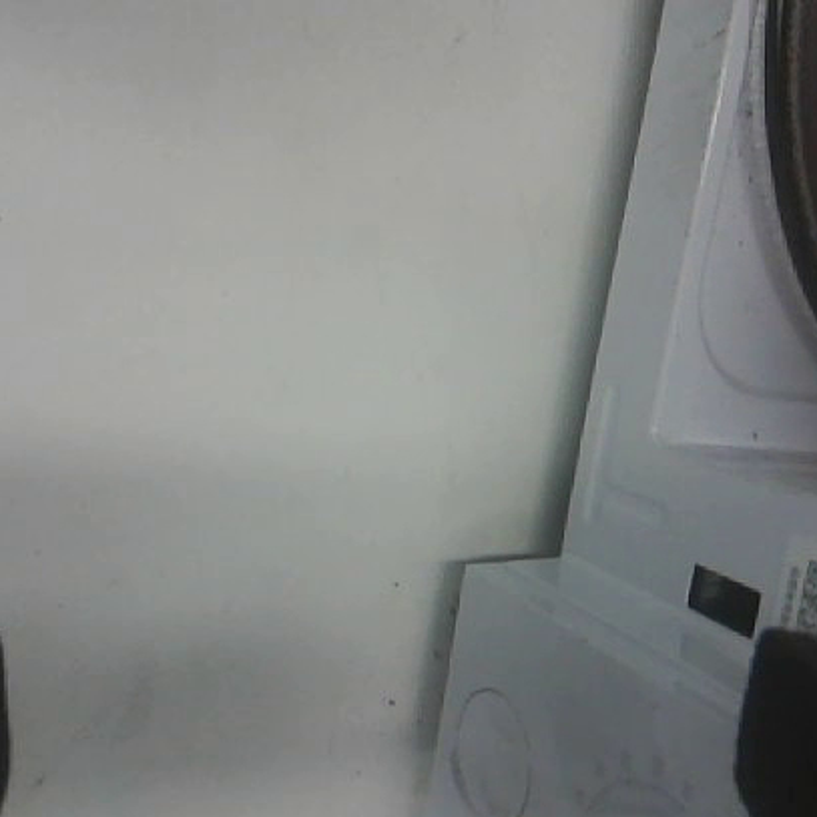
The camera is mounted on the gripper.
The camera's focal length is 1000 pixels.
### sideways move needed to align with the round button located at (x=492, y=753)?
3.4 cm to the right

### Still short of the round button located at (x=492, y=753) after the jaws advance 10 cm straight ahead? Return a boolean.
true

